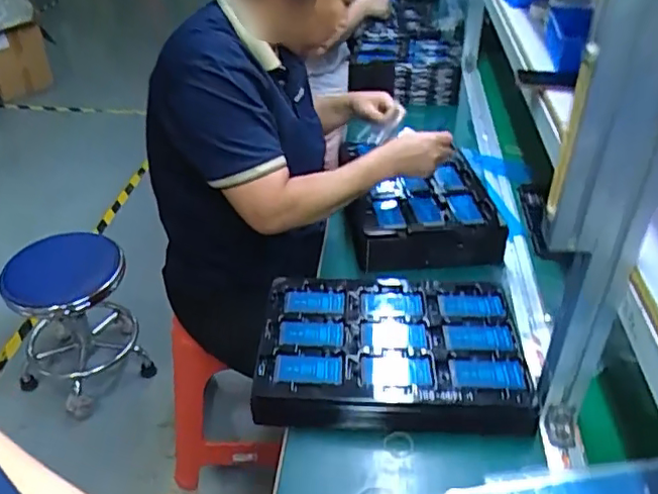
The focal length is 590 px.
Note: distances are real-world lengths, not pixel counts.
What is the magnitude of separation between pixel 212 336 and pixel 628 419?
27.58 inches

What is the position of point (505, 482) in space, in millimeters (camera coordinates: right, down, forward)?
(180, 242, 624)

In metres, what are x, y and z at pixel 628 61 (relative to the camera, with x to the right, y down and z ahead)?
(0.235, -0.147, 0.486)

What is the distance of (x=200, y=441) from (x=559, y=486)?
0.887 m

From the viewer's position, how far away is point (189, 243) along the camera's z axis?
3.490 feet

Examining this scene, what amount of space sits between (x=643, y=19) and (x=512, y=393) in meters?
0.412

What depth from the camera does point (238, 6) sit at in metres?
1.364

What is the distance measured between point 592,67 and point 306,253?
0.643m

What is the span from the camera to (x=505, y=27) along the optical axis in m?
1.460

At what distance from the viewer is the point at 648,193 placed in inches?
21.60

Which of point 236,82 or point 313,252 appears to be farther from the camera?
point 313,252

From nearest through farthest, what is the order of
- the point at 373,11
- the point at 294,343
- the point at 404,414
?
1. the point at 404,414
2. the point at 294,343
3. the point at 373,11

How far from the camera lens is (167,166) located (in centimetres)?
101.3

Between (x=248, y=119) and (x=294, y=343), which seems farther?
(x=248, y=119)

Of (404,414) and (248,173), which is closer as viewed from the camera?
(404,414)

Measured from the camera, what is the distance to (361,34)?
1682mm

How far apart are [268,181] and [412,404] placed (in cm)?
41.0

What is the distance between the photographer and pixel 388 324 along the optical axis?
2.627ft

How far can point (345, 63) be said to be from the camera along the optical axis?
1.726 meters

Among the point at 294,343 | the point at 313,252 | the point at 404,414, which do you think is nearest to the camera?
the point at 404,414

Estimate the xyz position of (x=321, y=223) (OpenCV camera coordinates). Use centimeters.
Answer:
(-1.4, -4.1, 103.7)

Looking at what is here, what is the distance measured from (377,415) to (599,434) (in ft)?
1.051

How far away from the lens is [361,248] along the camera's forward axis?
104.6 centimetres
